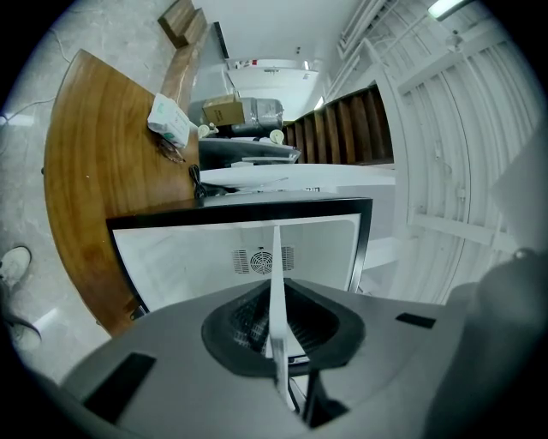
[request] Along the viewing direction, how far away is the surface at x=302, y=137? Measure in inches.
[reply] approx. 102.7 inches
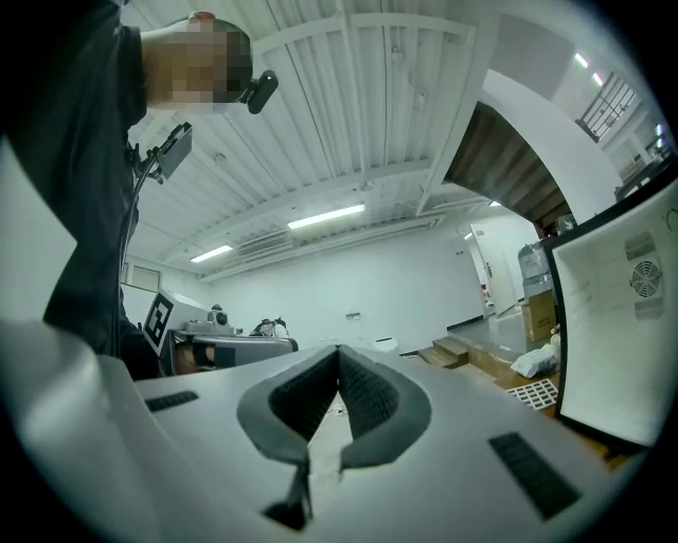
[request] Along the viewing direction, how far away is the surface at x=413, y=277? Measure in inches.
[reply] approx. 124.8 inches
